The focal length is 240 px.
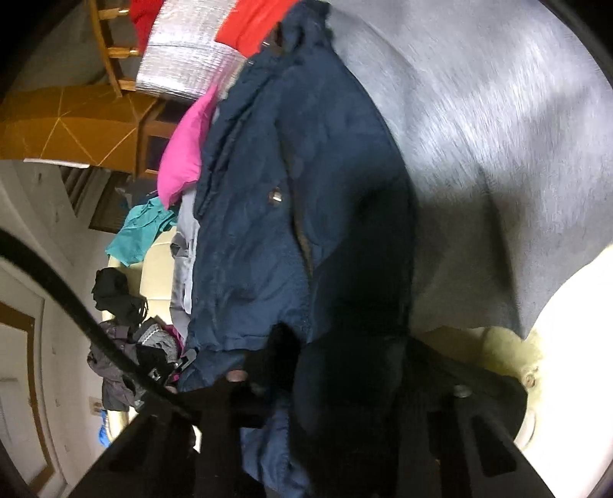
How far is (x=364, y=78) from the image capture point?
0.098 meters

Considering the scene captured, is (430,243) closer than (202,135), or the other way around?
(430,243)

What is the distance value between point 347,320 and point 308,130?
11.2 cm

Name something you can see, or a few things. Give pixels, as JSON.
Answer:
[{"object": "wooden chair", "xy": [115, 61]}]

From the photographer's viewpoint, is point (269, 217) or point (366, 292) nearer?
point (366, 292)

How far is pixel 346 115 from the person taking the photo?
10.1 cm

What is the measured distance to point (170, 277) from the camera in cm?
81.4

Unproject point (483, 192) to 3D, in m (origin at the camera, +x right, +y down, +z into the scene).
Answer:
(0.067, -0.030, 0.069)

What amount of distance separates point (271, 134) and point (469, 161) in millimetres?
147

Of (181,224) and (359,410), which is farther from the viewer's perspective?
(181,224)

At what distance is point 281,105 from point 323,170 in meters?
0.101

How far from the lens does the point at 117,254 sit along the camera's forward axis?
0.846 metres

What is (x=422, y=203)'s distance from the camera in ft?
0.289

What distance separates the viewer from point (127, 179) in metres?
3.290

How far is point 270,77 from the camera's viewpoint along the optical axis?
0.675 ft

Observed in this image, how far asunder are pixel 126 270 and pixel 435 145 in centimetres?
120.4

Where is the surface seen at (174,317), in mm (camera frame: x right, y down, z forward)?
(-438, 154, 664)

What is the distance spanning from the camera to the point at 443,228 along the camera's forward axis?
84 mm
